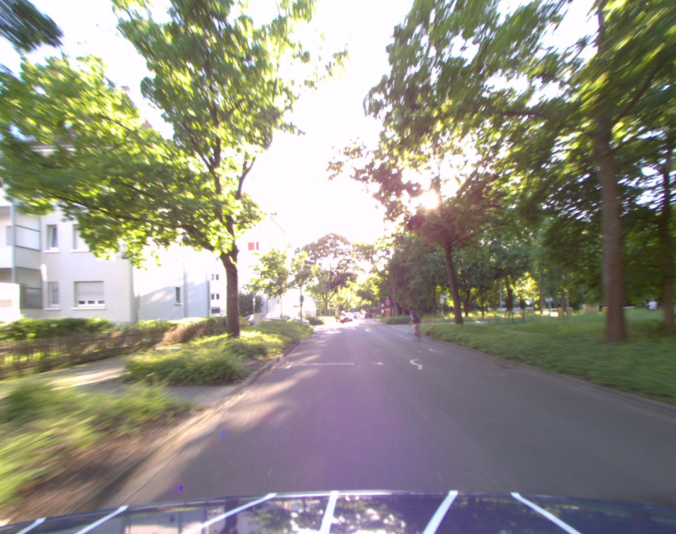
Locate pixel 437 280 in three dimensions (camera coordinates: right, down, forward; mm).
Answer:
(10814, 1573, 38742)

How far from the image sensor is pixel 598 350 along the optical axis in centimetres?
849

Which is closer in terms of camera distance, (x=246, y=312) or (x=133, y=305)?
(x=133, y=305)

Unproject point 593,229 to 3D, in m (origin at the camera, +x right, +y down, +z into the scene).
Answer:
(9.31, -1.30, 13.21)

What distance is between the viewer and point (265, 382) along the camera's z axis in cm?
854

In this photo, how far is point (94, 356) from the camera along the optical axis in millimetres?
10367

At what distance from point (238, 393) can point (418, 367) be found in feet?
18.1

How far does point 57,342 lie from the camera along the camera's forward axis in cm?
928

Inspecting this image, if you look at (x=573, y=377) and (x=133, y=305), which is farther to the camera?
(x=133, y=305)

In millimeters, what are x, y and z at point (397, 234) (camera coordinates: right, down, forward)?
(3880, -2017, 23832)

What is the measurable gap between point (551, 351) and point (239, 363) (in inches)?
324

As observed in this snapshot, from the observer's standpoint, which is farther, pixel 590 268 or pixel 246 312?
pixel 246 312

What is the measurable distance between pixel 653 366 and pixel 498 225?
47.4 feet

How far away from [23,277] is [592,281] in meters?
27.2

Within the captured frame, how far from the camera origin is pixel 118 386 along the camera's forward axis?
741 cm

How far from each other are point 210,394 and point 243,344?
493 cm

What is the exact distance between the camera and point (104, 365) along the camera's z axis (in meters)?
10.4

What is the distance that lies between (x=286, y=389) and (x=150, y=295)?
52.2 ft

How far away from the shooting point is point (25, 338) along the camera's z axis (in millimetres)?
8381

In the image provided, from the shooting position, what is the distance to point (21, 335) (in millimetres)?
8316

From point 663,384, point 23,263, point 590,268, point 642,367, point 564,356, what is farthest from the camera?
point 23,263

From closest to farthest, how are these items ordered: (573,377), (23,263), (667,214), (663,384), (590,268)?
(663,384)
(573,377)
(667,214)
(590,268)
(23,263)

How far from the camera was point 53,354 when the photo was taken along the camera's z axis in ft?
29.3
